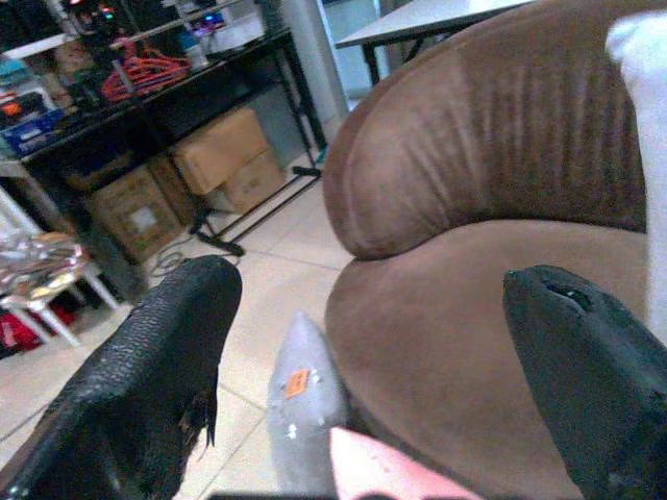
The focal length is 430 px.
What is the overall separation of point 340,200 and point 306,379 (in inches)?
13.29

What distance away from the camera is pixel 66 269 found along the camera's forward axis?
1566mm

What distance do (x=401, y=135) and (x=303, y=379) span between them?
1.577ft

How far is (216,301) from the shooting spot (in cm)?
8.7

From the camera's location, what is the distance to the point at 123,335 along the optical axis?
65mm

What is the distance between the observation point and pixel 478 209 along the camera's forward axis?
873 millimetres

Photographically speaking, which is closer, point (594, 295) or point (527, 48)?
point (594, 295)

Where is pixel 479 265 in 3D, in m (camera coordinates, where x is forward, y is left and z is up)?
(0.740, -0.246, -0.027)

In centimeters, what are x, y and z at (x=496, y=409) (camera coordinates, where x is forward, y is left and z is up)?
(52.8, -19.7, -20.0)

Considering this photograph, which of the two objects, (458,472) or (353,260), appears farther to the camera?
(353,260)

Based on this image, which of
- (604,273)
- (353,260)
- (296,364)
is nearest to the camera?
(604,273)

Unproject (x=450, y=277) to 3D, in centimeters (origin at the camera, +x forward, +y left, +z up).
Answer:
(73.2, -19.3, -4.8)

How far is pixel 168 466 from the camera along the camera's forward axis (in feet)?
0.222

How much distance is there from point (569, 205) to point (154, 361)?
2.769 feet

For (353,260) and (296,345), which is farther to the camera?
(353,260)

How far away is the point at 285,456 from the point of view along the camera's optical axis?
0.744 meters

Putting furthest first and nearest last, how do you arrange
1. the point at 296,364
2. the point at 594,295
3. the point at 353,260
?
the point at 353,260 → the point at 296,364 → the point at 594,295

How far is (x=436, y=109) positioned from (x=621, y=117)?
0.992 feet

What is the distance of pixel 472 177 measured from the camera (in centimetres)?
83.8

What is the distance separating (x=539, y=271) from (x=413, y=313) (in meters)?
0.612

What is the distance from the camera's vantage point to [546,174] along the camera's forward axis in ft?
2.515

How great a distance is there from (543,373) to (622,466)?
0.077 ft

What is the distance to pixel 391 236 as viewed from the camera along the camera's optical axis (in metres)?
0.846
